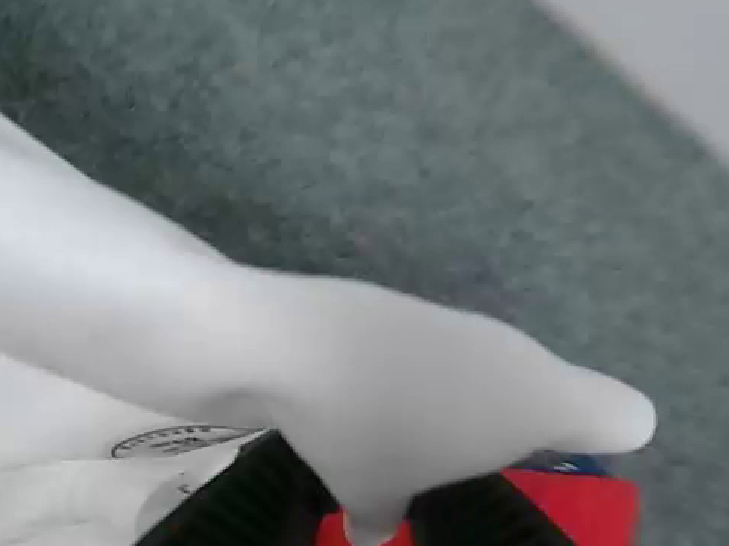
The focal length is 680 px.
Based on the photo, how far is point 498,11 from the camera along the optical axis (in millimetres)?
447

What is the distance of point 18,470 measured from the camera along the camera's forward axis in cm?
26.2

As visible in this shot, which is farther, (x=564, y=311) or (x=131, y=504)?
(x=564, y=311)

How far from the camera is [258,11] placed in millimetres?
374

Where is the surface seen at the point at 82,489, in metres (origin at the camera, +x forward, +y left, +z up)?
(0.265, 0.106, -0.082)

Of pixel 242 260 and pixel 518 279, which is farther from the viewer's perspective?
pixel 518 279

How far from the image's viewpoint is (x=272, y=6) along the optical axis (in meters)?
0.377

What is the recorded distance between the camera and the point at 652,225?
0.468m

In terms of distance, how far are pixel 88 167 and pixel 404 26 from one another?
20.0 centimetres

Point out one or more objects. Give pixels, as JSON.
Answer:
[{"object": "red shirt", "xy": [571, 533]}]

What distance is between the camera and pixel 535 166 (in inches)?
17.06

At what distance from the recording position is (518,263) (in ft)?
1.351

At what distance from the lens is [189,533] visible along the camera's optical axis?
9.2 cm

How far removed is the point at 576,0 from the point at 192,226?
310mm

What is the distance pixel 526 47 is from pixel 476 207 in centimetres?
12.3

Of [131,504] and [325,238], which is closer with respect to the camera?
[131,504]

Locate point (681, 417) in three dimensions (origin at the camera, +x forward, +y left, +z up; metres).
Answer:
(0.443, -0.212, -0.097)

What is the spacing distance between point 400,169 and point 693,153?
25.4 centimetres
